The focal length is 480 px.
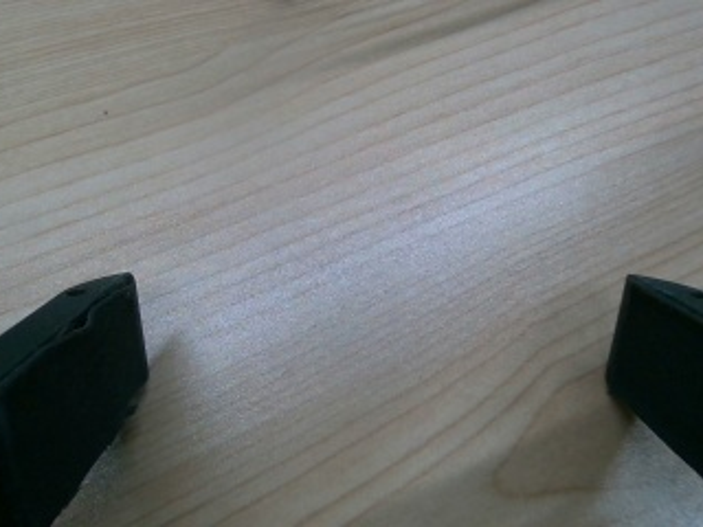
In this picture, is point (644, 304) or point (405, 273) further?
point (405, 273)

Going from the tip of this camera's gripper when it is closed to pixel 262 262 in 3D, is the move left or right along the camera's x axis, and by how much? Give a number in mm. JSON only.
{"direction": "left", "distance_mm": 24}

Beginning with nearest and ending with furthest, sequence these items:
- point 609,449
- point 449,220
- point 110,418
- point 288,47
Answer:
point 110,418 < point 609,449 < point 449,220 < point 288,47

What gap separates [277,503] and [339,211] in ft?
0.21

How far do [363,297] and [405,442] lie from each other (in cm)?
3.1

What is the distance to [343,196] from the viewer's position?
117mm

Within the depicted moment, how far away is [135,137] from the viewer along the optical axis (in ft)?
0.40

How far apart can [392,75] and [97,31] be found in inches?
3.51

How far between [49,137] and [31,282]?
0.04m

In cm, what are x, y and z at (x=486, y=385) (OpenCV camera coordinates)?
(2.8, 2.5, 9.9)

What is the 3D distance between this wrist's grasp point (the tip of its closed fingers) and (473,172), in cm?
4.2

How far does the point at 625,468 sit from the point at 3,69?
0.18m

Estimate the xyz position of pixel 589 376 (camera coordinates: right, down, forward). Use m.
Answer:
(0.049, 0.023, 0.101)

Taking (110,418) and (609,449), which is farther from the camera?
(609,449)

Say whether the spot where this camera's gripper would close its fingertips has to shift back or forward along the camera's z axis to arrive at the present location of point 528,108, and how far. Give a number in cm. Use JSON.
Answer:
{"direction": "forward", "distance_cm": 1.9}

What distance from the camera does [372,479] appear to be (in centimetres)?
9.0

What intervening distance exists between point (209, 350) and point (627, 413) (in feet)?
0.28

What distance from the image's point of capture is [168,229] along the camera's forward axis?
0.11 meters

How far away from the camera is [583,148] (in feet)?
0.42

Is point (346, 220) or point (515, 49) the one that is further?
point (515, 49)

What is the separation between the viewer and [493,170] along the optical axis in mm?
123

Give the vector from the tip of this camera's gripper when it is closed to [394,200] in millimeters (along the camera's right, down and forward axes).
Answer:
(7, -23, 4)

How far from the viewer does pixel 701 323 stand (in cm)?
7.0

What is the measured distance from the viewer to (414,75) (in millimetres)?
136

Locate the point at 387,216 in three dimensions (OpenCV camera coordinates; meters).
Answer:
(0.009, -0.011, 0.115)

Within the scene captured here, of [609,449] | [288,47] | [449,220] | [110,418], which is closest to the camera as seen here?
[110,418]

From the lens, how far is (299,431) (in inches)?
3.67
